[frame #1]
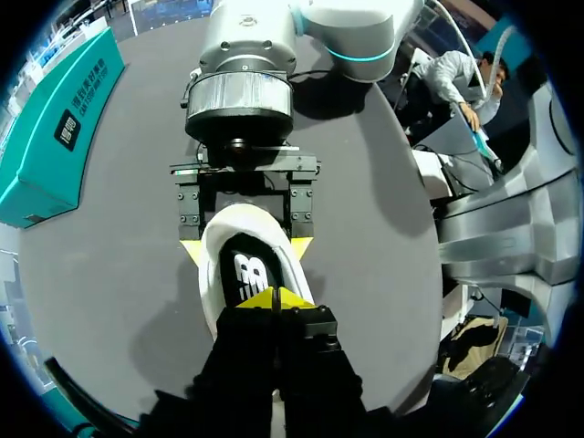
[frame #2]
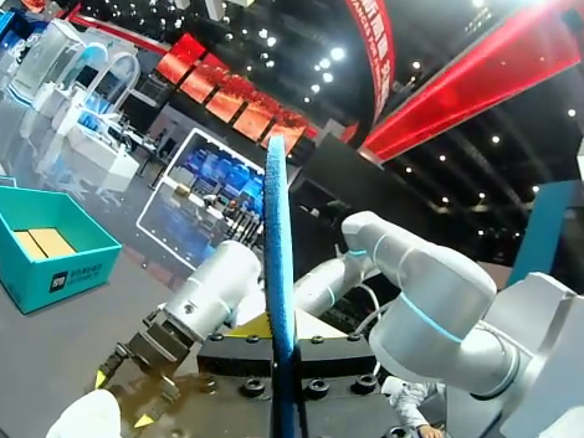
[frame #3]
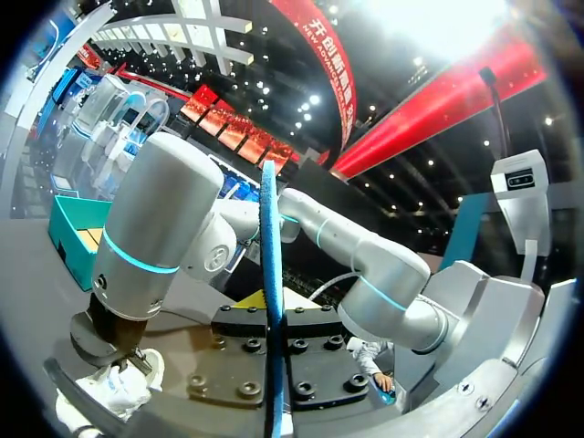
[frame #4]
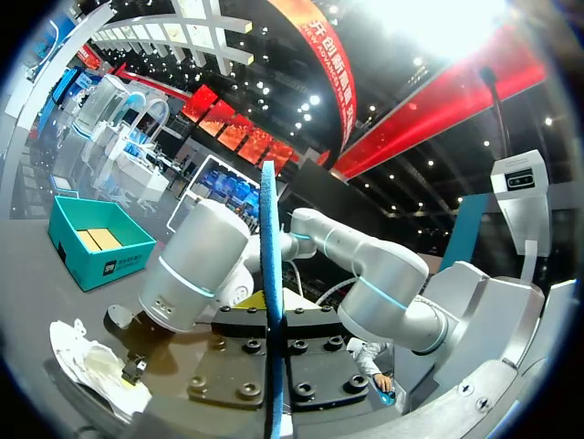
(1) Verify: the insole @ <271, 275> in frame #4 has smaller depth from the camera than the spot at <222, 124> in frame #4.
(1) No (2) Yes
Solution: 2
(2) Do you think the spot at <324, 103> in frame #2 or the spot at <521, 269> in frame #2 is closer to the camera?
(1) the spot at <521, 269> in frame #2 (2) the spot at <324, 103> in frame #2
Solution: 1
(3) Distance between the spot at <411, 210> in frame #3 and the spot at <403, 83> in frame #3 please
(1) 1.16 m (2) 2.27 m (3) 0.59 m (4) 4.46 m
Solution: 4
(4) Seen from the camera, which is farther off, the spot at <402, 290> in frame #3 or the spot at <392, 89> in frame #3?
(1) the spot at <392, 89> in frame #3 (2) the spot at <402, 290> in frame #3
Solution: 1
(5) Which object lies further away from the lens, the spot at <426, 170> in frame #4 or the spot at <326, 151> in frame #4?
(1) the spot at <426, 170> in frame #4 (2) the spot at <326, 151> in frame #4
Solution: 2
